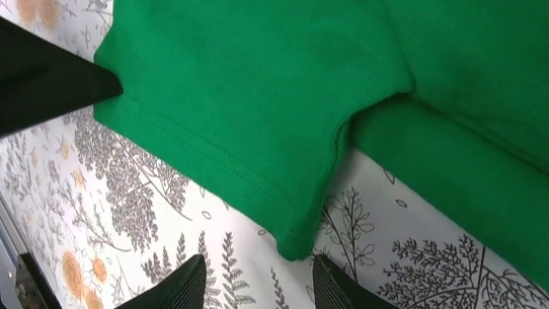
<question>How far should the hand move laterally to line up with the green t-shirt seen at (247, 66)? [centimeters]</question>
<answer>left: 0.5 cm</answer>
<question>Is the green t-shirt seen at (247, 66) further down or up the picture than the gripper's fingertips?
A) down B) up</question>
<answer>B</answer>
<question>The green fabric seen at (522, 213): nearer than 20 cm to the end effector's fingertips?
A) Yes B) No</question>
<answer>A</answer>
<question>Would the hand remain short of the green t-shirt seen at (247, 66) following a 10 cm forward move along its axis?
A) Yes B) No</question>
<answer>B</answer>
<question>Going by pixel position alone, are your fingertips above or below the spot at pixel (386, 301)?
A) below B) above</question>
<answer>B</answer>
